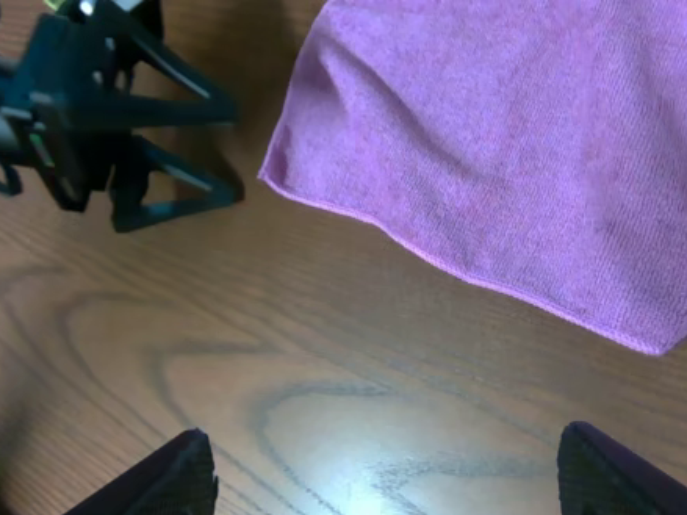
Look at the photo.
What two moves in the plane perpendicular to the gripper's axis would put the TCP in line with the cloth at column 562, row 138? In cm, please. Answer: Right 9.9 cm, up 2.7 cm
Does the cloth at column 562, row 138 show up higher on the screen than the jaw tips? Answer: Yes
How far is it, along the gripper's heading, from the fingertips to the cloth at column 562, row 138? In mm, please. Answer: 206 mm
